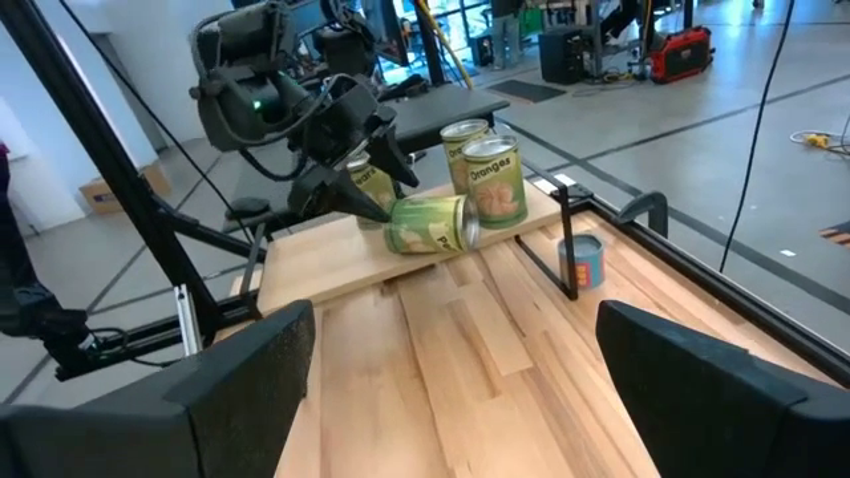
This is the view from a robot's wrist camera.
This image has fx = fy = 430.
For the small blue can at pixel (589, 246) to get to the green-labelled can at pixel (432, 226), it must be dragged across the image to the left.
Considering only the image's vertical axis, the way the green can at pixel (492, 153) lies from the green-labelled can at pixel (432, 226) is up.
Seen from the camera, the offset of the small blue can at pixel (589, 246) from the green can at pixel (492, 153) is 15.8 centimetres to the right, 10.8 centimetres down and 11.7 centimetres forward.
